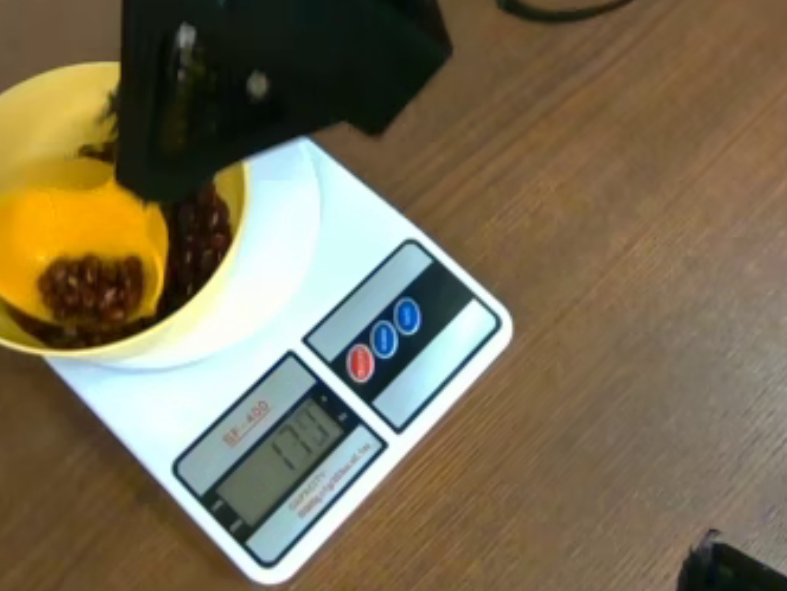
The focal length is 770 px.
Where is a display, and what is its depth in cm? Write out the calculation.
Location: (273, 468)
Opposite edges: (234, 509), (327, 415)
Size in pixels = sqrt((327 - 234)^2 + (509 - 415)^2) = 132 px
Actual size ≈ 5.2 cm
Distance from the camera = focal length * actual size / size in pixels = 770 * 5.2 / 132 = 30.3 cm
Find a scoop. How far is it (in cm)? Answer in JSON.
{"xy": [48, 221], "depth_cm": 26.2}
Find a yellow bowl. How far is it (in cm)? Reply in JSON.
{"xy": [10, 150], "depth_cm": 30.3}
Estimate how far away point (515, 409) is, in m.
0.331
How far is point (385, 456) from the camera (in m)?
0.309
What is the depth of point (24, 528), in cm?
31.4
